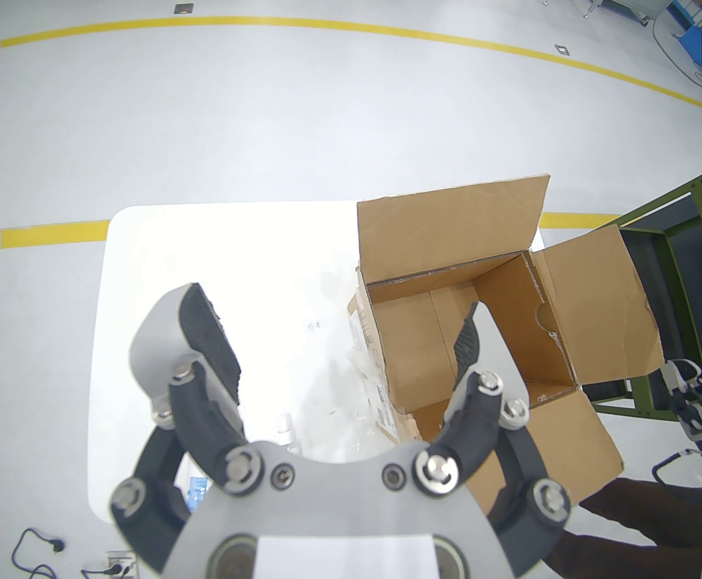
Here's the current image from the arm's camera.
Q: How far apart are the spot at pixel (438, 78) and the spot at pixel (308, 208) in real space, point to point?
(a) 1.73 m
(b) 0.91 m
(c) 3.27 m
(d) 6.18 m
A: (a)
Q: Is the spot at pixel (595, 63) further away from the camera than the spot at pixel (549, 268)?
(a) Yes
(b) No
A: (a)
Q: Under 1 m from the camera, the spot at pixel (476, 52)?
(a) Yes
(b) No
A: (b)
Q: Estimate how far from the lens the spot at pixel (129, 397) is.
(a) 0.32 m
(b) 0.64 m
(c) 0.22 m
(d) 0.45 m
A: (d)
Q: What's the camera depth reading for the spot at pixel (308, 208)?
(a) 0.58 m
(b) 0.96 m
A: (a)
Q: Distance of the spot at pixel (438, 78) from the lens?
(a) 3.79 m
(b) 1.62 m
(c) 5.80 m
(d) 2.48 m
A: (b)
